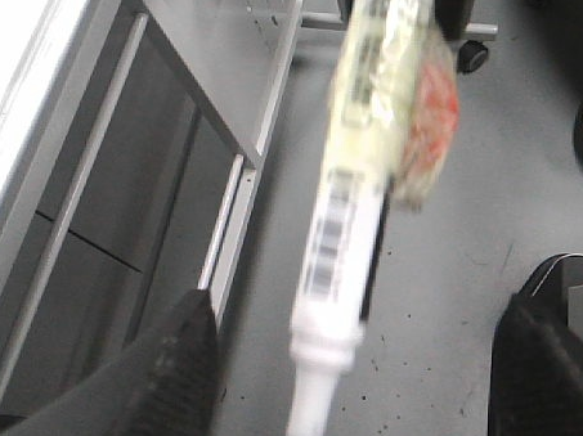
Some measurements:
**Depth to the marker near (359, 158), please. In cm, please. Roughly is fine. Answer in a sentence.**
In this image, the depth of the marker near (359, 158) is roughly 11 centimetres.

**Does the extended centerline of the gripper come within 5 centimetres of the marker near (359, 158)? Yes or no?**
yes

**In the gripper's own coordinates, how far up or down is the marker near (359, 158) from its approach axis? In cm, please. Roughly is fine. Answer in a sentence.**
The TCP, moving up or down in the end effector's frame to center on the marker near (359, 158), needs to go 3 centimetres up.

